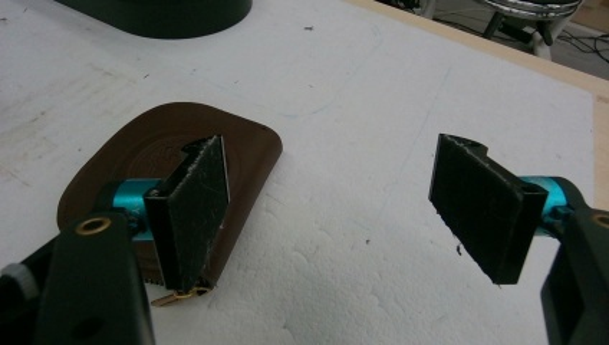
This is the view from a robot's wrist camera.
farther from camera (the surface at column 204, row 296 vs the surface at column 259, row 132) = The surface at column 259, row 132
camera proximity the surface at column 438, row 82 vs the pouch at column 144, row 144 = The pouch at column 144, row 144
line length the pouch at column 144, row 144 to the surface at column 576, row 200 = 7.3 in
